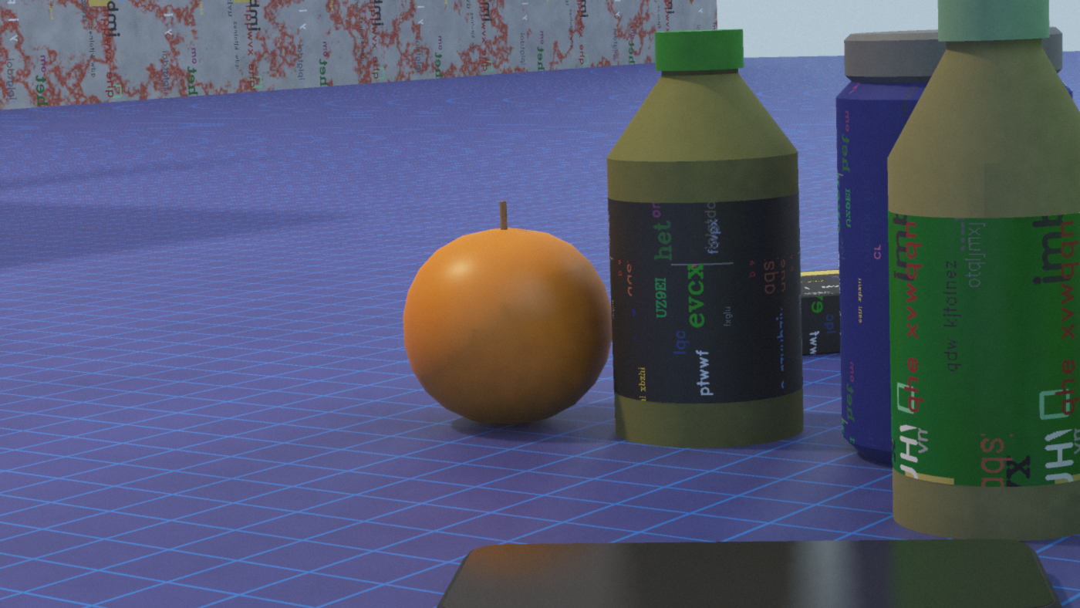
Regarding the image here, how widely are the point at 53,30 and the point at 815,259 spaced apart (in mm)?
3187

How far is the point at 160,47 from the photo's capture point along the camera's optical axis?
4458 millimetres

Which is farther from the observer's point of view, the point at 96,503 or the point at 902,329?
the point at 96,503

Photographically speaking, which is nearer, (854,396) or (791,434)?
(854,396)

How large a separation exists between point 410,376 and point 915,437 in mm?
340

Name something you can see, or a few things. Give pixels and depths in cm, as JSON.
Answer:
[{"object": "bottle", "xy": [704, 257], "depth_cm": 73.6}]

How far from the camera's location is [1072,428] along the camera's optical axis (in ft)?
1.98

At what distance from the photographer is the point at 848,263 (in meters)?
0.71

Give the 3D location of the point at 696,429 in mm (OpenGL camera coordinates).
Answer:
(52, -42, -745)

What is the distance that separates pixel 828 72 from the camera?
4543 millimetres

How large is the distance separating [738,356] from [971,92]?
6.60 inches

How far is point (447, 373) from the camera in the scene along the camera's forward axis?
0.78 meters

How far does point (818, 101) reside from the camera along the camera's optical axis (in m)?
3.27

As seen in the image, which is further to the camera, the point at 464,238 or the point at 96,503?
the point at 464,238

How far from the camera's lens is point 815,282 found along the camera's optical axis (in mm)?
968

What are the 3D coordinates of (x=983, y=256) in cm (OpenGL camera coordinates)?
(11.8, 1.3, -59.4)

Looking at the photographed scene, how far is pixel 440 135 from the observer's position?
8.947 ft

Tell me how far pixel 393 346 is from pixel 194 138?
1.92 metres
